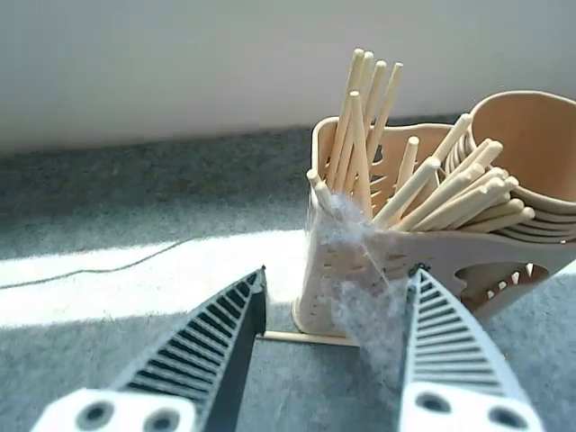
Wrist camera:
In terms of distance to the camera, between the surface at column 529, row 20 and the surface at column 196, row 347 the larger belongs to the surface at column 529, row 20.
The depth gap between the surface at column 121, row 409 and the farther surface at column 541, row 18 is 31.8 cm.
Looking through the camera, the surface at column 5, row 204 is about 37.5 cm away.
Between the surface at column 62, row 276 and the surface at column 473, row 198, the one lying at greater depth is the surface at column 62, row 276.
